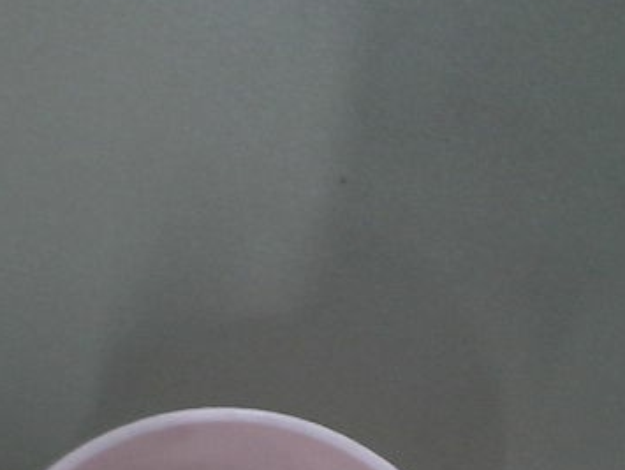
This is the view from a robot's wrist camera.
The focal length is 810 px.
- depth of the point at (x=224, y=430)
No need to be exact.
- Around 19 centimeters.
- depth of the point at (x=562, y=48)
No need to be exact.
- Around 25 centimeters.
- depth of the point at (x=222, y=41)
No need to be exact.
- Around 24 centimeters.
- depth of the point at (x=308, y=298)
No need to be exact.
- Around 24 centimeters.
